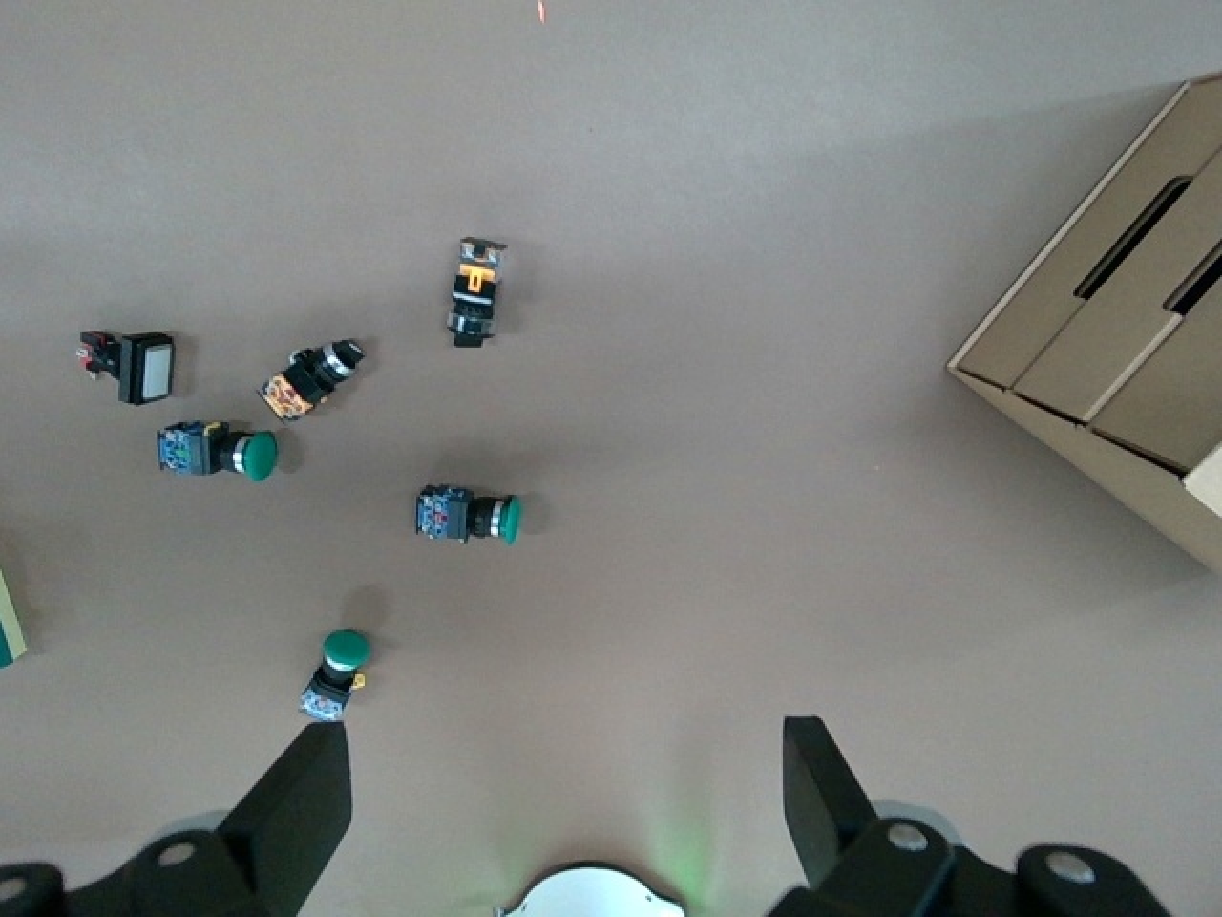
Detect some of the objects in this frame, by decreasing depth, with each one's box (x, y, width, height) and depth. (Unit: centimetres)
small bottle teal cap: [323, 629, 47, 42]; 61.6 cm
small bottle teal cap: [500, 497, 21, 47]; 57.6 cm
small bottle teal cap: [242, 432, 37, 49]; 56.1 cm
black white plastic object: [76, 331, 100, 74]; 53.1 cm
beige drawer box: [949, 76, 273, 495]; 41.9 cm

